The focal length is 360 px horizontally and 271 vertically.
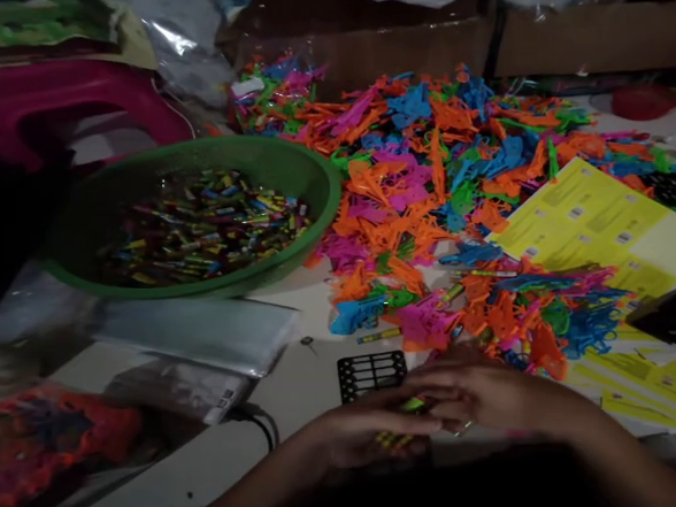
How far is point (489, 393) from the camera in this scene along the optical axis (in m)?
0.24

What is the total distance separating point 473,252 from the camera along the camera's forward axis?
1.616 feet

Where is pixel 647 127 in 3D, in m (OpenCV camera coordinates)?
(0.669, -0.362, 0.723)

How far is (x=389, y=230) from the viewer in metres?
0.53

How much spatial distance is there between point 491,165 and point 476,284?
22.7cm

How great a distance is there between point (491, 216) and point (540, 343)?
255 millimetres

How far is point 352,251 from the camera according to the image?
548mm

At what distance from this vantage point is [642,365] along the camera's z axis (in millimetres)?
370

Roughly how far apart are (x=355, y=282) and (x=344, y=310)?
0.06 m

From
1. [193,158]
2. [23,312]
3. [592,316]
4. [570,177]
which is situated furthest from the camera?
[193,158]

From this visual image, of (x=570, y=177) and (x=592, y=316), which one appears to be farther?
(x=570, y=177)

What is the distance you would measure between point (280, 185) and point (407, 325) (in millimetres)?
369

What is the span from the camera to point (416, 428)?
273 millimetres

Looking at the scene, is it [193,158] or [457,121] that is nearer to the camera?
[457,121]

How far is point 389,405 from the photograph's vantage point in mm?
317

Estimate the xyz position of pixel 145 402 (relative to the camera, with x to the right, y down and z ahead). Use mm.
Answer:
(-208, 219, 422)

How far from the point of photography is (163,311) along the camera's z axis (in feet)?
1.79

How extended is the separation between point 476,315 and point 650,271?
27.0 cm

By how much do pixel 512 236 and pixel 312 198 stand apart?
1.025 ft

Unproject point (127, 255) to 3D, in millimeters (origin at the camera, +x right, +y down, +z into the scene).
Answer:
(-272, 6, 528)

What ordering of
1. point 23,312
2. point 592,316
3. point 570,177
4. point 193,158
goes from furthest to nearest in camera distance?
1. point 193,158
2. point 23,312
3. point 570,177
4. point 592,316

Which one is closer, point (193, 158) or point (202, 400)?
point (202, 400)

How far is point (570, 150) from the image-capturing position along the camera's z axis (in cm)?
51.4
